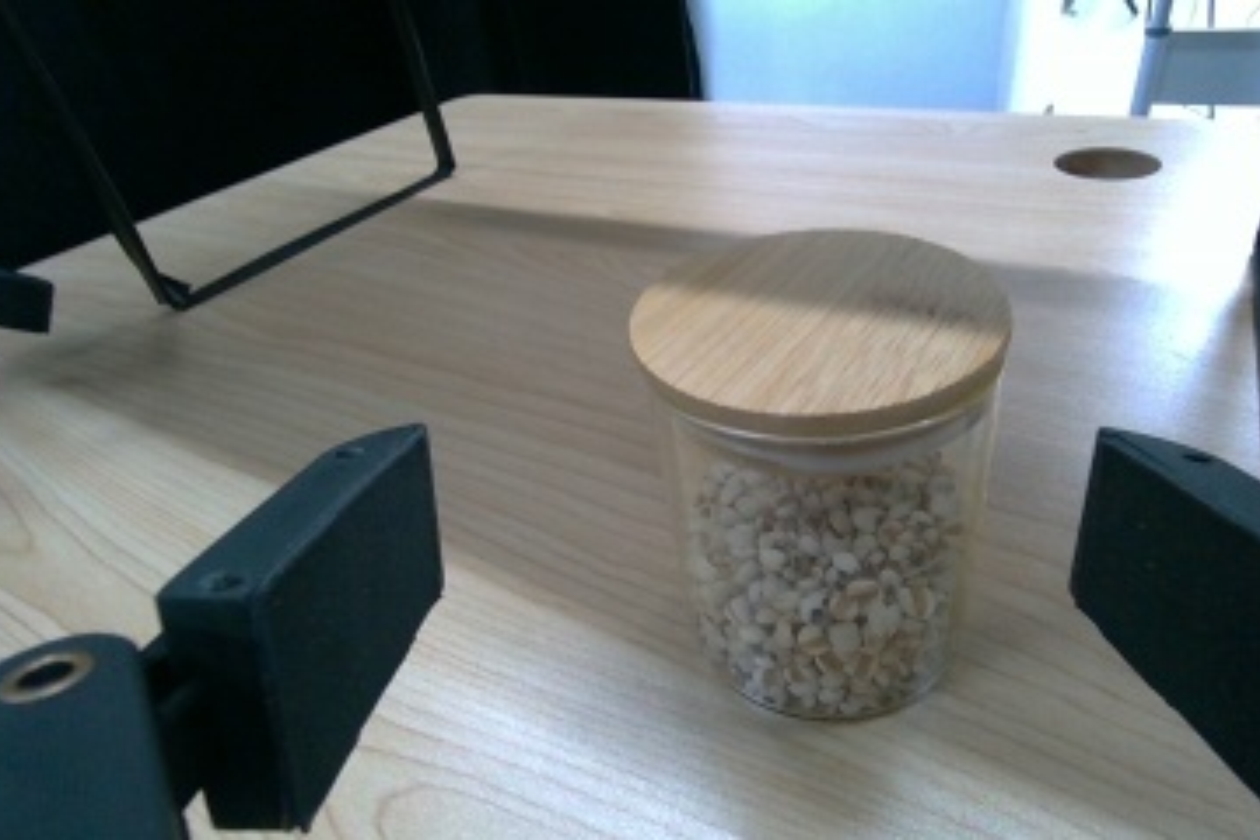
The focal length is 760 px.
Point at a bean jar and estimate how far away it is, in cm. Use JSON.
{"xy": [820, 341], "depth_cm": 12.8}
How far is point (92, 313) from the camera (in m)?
0.388
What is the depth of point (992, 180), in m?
0.391
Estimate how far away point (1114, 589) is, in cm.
8.8
